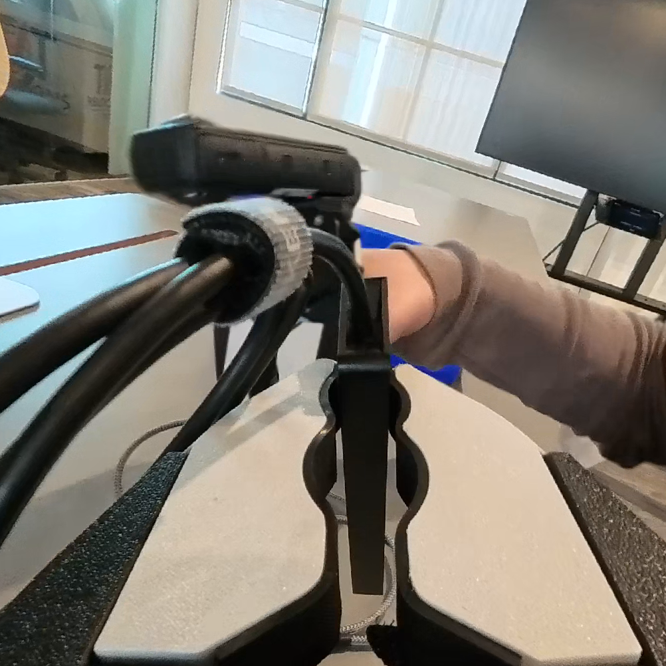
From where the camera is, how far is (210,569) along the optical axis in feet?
0.230

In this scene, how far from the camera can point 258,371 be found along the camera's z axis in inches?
4.50

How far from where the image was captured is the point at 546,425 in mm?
554

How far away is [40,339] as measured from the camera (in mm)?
67

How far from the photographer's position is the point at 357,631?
0.853 ft

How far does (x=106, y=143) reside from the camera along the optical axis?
14.378 feet

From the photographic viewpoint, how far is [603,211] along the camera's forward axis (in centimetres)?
267.9

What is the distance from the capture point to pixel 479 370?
380 millimetres

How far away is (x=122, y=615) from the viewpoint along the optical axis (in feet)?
0.211
